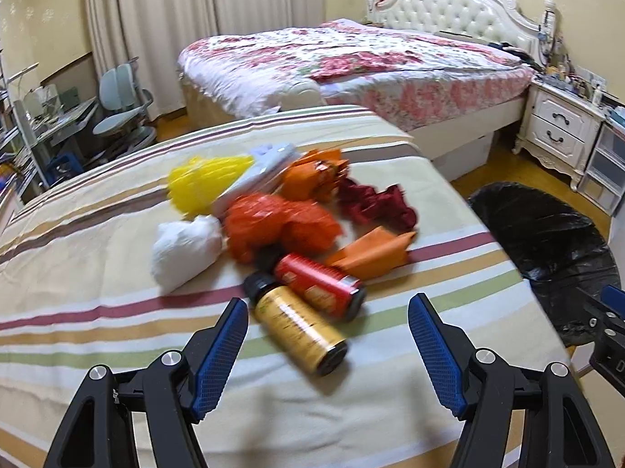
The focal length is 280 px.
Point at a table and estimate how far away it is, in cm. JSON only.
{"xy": [96, 290], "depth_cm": 17.2}
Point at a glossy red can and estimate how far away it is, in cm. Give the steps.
Pixel: (318, 285)
Opposite edges: (275, 266), (360, 306)
Apparent size = √((360 − 275)² + (306 − 266)²) = 94 px
Physical size ≈ 5.4 cm
Depth = focal length × physical size ÷ apparent size = 280 × 5.4 ÷ 94 = 16.1 cm
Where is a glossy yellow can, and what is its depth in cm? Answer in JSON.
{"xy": [299, 329], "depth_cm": 12.9}
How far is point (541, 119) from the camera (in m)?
1.232
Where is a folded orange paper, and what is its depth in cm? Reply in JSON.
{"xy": [373, 252], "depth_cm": 16.7}
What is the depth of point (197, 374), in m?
0.068
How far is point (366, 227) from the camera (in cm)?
21.0
